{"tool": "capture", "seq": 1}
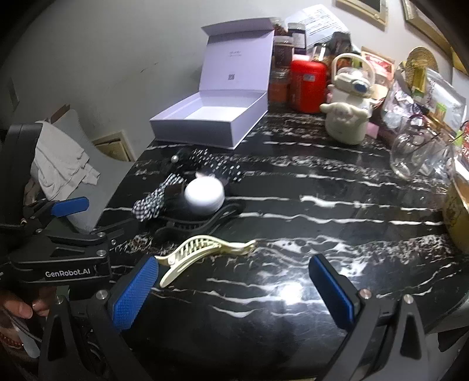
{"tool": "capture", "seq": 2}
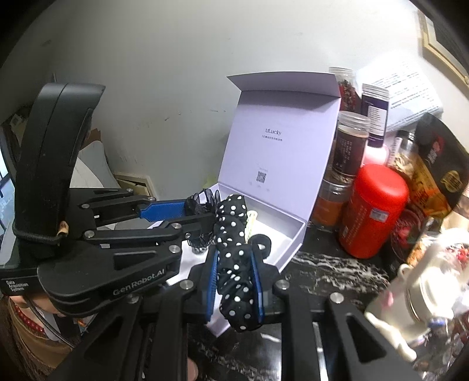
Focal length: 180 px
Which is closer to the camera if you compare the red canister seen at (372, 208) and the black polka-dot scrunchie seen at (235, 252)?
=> the black polka-dot scrunchie
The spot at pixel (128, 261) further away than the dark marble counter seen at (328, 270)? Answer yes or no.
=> no
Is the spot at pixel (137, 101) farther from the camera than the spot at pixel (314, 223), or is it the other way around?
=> the spot at pixel (137, 101)
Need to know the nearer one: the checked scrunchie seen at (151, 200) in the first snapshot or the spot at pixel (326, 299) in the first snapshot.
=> the spot at pixel (326, 299) in the first snapshot
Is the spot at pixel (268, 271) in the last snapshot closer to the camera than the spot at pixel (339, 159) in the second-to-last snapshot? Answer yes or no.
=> yes
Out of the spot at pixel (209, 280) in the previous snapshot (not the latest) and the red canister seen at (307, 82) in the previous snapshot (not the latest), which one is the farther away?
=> the red canister seen at (307, 82) in the previous snapshot (not the latest)
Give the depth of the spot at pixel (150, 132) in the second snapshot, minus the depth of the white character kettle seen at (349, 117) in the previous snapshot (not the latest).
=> 15.3 in
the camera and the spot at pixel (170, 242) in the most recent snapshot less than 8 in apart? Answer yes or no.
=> yes
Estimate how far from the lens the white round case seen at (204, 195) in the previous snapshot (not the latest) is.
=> about 8.4 in
